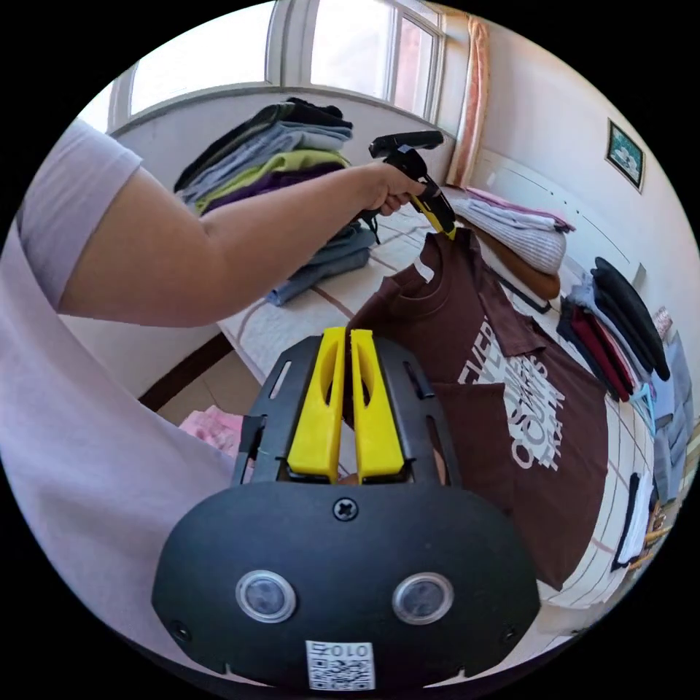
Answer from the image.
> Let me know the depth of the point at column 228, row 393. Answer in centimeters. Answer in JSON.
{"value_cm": 107.7}
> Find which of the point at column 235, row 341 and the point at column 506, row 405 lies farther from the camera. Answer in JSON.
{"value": "point at column 235, row 341"}
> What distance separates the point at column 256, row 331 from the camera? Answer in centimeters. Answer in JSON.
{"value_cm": 43.6}
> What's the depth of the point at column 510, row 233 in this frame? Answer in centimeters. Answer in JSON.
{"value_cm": 45.7}
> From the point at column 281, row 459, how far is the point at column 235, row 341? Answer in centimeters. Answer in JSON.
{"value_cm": 48.0}
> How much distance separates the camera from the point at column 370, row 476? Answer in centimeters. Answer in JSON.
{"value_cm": 6.2}
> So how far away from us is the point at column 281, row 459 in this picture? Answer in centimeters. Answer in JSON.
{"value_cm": 6.4}
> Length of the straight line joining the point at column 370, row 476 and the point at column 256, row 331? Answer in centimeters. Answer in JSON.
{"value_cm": 44.1}
